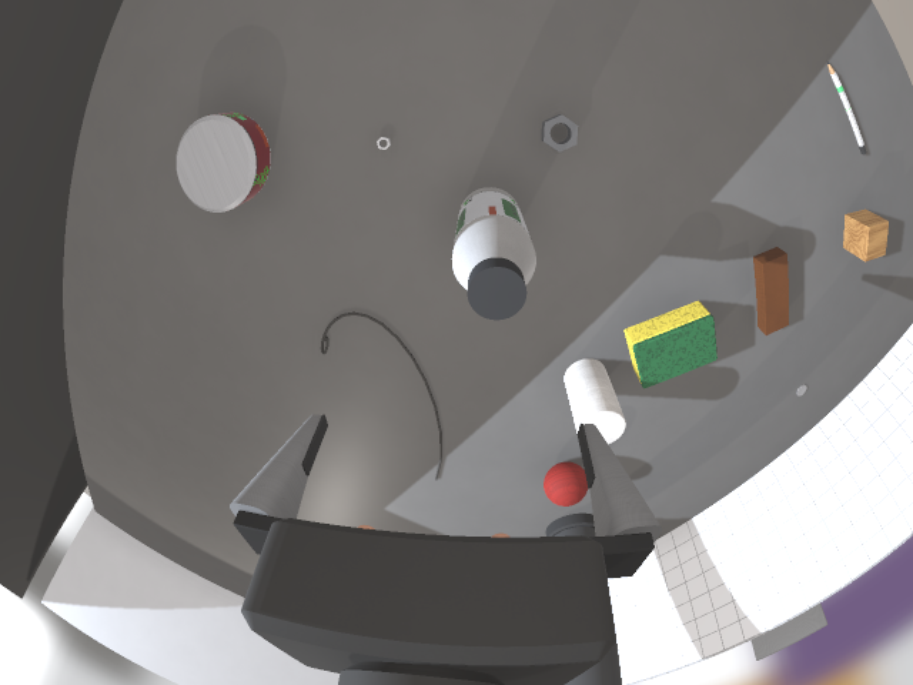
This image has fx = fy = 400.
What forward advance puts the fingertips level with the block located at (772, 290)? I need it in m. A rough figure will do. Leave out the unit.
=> 0.20
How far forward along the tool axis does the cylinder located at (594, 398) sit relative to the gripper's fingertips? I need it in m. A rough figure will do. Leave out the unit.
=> 0.16
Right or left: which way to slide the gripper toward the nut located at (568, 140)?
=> right
